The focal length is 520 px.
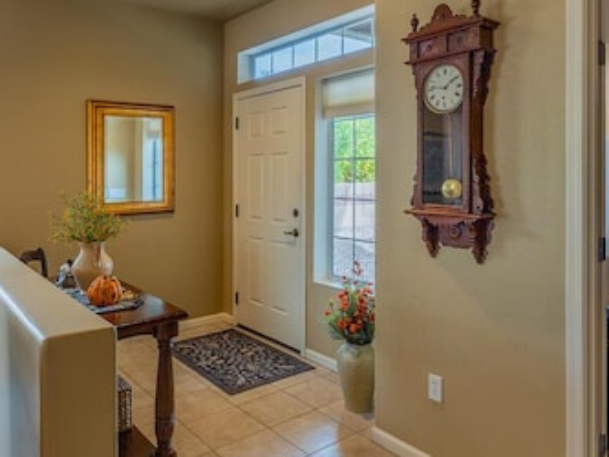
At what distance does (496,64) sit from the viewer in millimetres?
2104

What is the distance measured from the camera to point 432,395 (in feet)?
7.95

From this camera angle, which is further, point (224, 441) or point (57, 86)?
point (57, 86)

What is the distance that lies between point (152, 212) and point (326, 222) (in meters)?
1.52

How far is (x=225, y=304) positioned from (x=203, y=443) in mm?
2163

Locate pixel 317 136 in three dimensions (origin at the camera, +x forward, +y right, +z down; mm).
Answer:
(3805, 93, -687)

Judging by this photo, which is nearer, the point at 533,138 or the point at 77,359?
the point at 77,359

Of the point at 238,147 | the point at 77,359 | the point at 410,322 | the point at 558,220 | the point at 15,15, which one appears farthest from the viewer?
the point at 238,147

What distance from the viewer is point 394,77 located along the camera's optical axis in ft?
8.25

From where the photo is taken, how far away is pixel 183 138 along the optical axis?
4.49 m

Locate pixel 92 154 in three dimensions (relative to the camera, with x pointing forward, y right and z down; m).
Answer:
(3.99, -1.65, -0.58)

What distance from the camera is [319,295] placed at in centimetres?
383

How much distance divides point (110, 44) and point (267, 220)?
6.12 ft

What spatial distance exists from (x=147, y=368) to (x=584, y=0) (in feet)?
11.4

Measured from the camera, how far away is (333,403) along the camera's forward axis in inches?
126

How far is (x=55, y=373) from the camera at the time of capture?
144 cm

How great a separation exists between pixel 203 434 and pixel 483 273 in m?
1.70

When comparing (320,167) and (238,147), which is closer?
(320,167)

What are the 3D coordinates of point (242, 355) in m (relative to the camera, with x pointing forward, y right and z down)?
(3.99, -0.48, 0.97)

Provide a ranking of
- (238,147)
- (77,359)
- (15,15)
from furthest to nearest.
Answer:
(238,147)
(15,15)
(77,359)

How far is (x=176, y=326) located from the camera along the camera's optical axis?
2.32 meters

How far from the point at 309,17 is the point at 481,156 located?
6.82 ft

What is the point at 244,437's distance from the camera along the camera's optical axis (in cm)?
278
